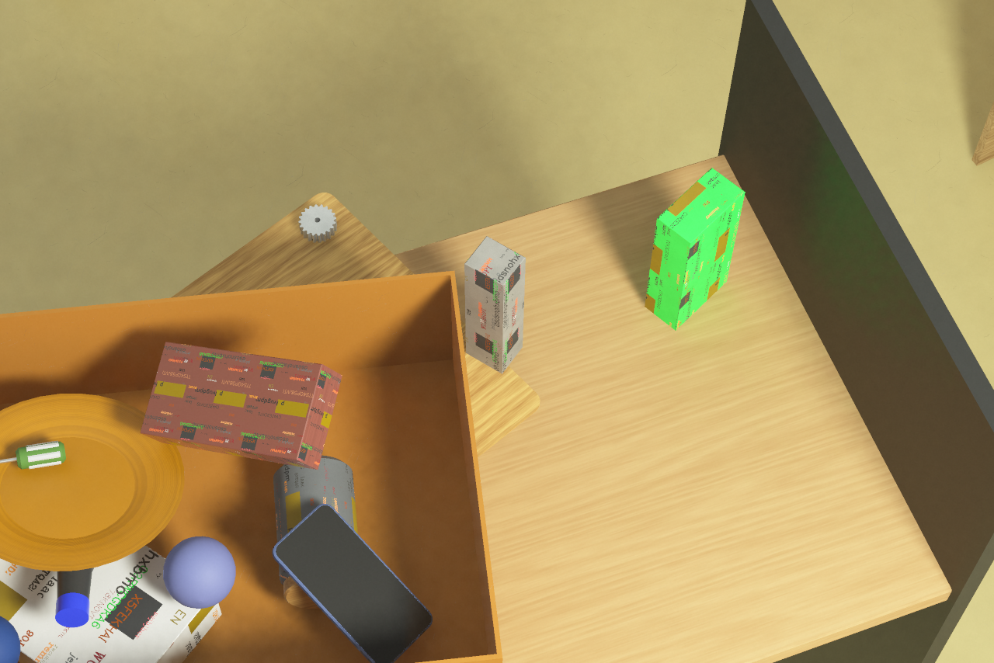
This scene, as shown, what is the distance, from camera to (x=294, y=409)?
5.697 ft

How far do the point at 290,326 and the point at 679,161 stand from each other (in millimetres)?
1274

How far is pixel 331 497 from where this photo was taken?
1839 mm

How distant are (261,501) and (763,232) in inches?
24.49

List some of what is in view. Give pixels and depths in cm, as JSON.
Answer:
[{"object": "gear", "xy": [318, 223], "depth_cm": 207.2}, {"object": "ball", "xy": [199, 572], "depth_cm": 174.8}]

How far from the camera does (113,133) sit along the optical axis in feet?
10.07

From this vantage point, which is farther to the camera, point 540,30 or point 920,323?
point 540,30

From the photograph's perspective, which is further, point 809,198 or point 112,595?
point 809,198

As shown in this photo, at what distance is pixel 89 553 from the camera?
173.3cm

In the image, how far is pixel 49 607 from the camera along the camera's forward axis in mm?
1798

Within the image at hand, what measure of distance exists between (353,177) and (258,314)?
3.842 ft

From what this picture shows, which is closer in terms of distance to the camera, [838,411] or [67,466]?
[67,466]

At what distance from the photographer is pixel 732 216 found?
192.9 centimetres

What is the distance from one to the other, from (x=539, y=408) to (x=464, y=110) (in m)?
1.20

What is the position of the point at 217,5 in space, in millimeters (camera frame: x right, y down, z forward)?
(-468, -548, 3204)

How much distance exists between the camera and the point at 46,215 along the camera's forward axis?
298.9 centimetres

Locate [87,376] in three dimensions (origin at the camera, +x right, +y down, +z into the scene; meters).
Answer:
(-0.417, 0.046, 1.945)

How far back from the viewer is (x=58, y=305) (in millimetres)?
2906
